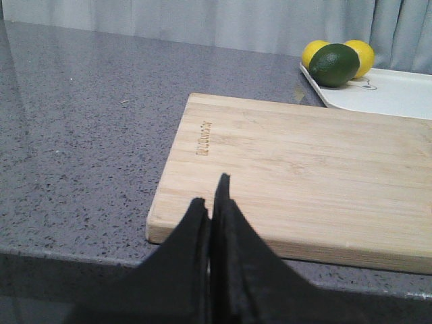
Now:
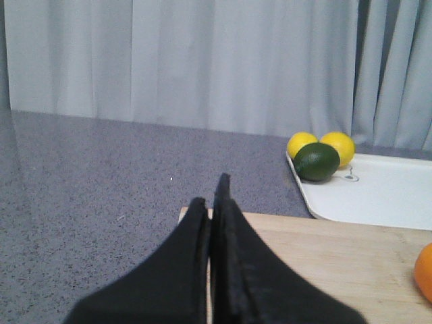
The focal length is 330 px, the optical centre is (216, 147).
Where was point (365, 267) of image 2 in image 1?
[390, 143]
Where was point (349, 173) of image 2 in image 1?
[367, 84]
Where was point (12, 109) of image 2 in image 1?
[5, 19]
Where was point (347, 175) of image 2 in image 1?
[365, 85]
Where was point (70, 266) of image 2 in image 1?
[71, 132]
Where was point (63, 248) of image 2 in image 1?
[63, 119]
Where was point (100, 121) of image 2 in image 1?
[99, 34]
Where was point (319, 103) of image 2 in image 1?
[336, 17]
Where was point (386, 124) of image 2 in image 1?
[406, 42]
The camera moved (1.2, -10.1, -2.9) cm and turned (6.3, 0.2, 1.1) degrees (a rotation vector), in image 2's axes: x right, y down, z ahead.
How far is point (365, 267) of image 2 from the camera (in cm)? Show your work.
In image 1: (390, 143)
Lens distortion: small
Without the rotation = (390, 143) rotated by (-6.3, -0.2, -1.1) degrees = (389, 176)
Parallax in y = 176 - 267 = -91 px
Pixels from centre = 176 - 147 = 29 px
Depth = (focal length · move down - pixels from centre · move ahead) / parallax = (330 · (-10.1) - 29 · (-2.9)) / (-91) = (-3333 - (-84.1)) / (-91) = -3248.9 / (-91) = 35.7 cm
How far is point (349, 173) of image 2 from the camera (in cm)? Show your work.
In image 1: (367, 84)
Lens distortion: small
Without the rotation = (367, 84) rotated by (-6.3, -0.2, -1.1) degrees = (362, 118)
Parallax in y = 118 - 173 = -55 px
Pixels from centre = 118 - 147 = -29 px
Depth = (focal length · move down - pixels from centre · move ahead) / parallax = (330 · (-10.1) - (-29) · (-2.9)) / (-55) = (-3333 - 84.1) / (-55) = -3417.1 / (-55) = 62.1 cm
